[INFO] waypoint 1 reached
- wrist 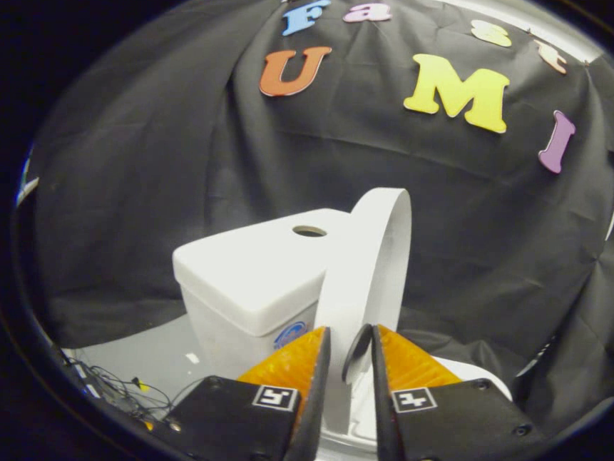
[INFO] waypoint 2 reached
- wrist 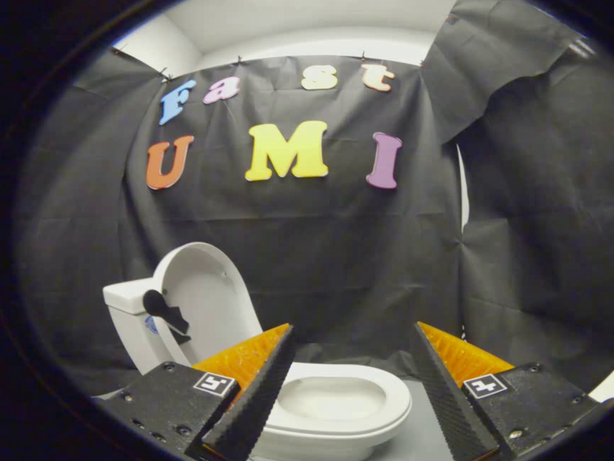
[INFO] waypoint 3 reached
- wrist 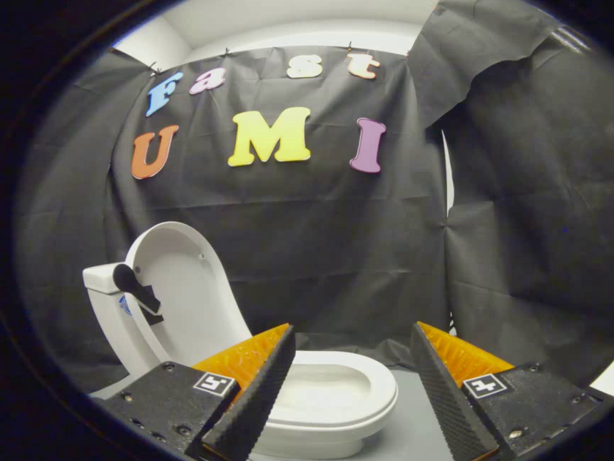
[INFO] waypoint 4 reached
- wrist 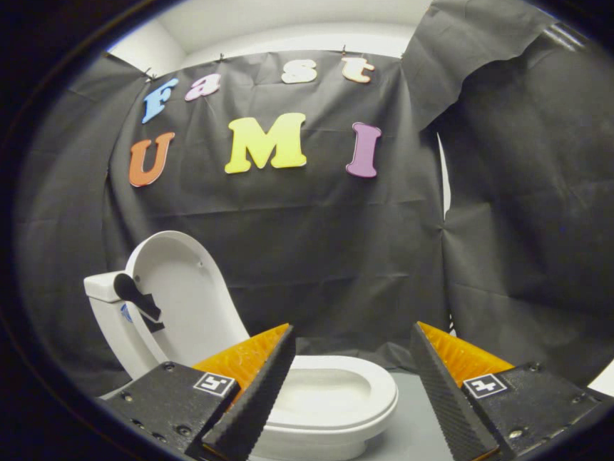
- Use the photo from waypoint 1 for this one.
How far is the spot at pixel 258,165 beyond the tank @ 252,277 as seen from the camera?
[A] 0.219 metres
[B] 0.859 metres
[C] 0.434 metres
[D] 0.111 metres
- B
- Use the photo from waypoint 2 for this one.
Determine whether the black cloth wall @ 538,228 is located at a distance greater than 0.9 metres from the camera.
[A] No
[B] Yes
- A
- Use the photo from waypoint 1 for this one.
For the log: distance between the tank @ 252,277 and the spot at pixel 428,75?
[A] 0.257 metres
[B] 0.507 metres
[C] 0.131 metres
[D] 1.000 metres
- D
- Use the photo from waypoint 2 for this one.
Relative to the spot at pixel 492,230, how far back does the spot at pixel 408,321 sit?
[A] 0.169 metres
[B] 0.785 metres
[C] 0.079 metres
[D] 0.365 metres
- D
